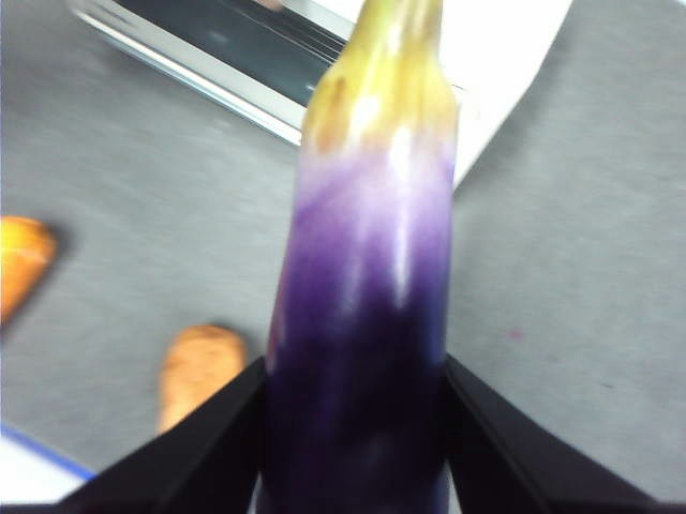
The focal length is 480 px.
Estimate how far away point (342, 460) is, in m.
0.086
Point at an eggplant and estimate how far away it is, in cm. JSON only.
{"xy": [356, 353], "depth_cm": 8.7}
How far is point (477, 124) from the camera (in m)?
0.312
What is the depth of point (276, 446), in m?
0.094
